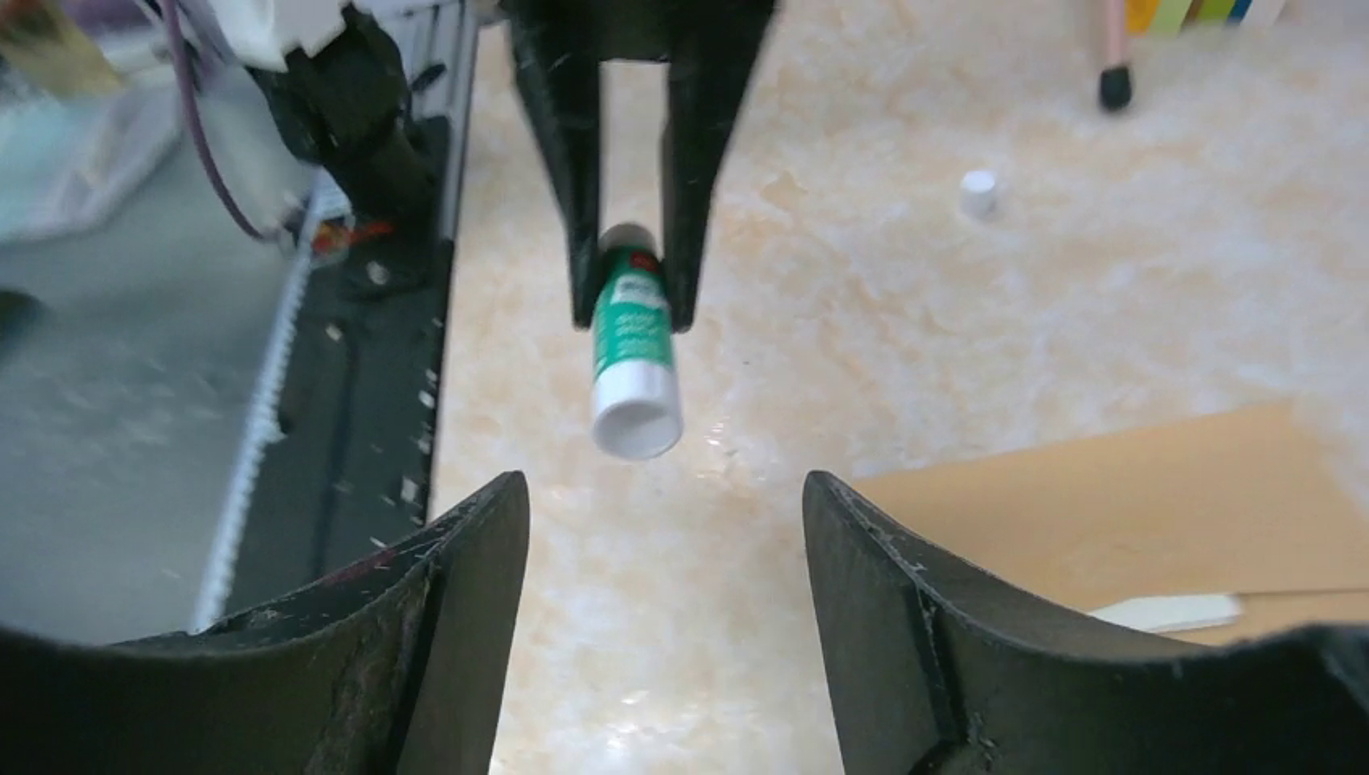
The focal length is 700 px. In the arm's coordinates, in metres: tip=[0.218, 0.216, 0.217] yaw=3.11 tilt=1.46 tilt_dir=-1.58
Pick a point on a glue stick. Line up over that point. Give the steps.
Glue stick: at (640, 420)
Going straight down, the gripper lands at: (741, 685)
Gap right in the image ≈ -0.004 m
Gap up in the image ≈ 0.012 m
Image right, in the arm's axes = (cos(yaw), sin(yaw)) = (cos(3.11), sin(3.11)) = (-1.000, 0.032)
Image up, in the arm's axes = (-sin(yaw), cos(yaw)) = (-0.032, -1.000)
Move = gap right * image right + gap up * image up = -0.004 * (-1.000, 0.032) + 0.012 * (-0.032, -1.000) = (0.004, -0.012) m
Target = tip + move = (0.218, 0.216) + (0.004, -0.012) = (0.222, 0.204) m
Length of the move = sqrt(0.004^2 + (-0.012)^2) = 0.013 m
Lined up to begin with (within 0.02 m)? 0.013 < 0.02, so yes
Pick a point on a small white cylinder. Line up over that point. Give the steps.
Small white cylinder: at (977, 184)
Going straight down, the gripper lands at: (741, 685)
Gap right in the image ≈ 0.160 m
Gap up in the image ≈ 0.281 m
Image right, in the arm's axes = (cos(yaw), sin(yaw)) = (cos(3.11), sin(3.11)) = (-1.000, 0.032)
Image up, in the arm's axes = (-sin(yaw), cos(yaw)) = (-0.032, -1.000)
Move = gap right * image right + gap up * image up = 0.160 * (-1.000, 0.032) + 0.281 * (-0.032, -1.000) = (-0.169, -0.276) m
Target = tip + move = (0.218, 0.216) + (-0.169, -0.276) = (0.049, -0.060) m
Length of the move = sqrt((-0.169)^2 + (-0.276)^2) = 0.324 m
Lined up to begin with (within 0.02 m)? 0.324 >= 0.02, so no
